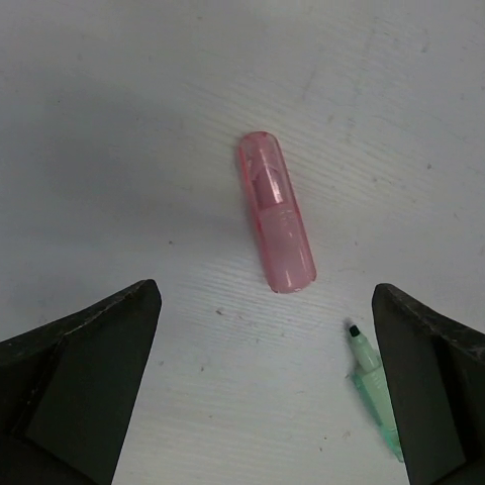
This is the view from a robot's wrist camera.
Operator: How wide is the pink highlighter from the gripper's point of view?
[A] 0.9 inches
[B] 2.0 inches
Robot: A
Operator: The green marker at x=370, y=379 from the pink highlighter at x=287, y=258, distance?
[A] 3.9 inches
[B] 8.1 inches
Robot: A
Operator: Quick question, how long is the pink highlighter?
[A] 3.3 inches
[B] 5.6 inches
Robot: A
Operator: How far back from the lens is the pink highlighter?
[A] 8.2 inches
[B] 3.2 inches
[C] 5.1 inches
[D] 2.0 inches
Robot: A
